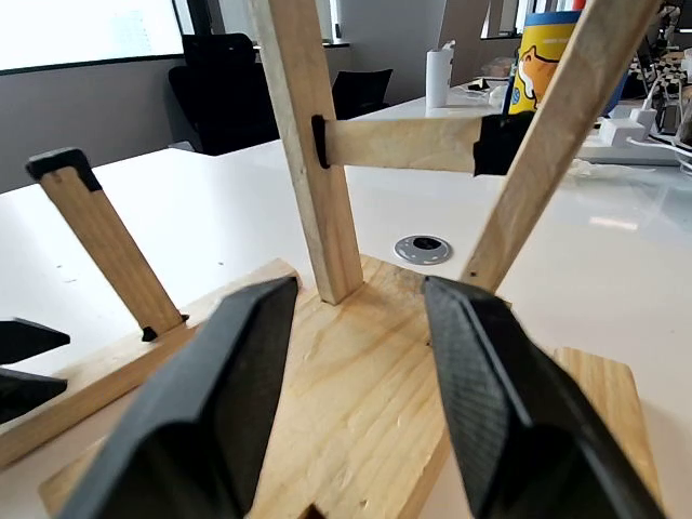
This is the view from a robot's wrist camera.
Comparing the point at [303, 309] and the point at [395, 236], the smaller distance from the camera belongs to the point at [303, 309].
From where the picture was taken, the point at [424, 367] is about 18 centimetres away.
The point at [209, 334] sits 7 centimetres from the camera.
Between the point at [303, 309] and the point at [395, 236], the distance is 18 centimetres.
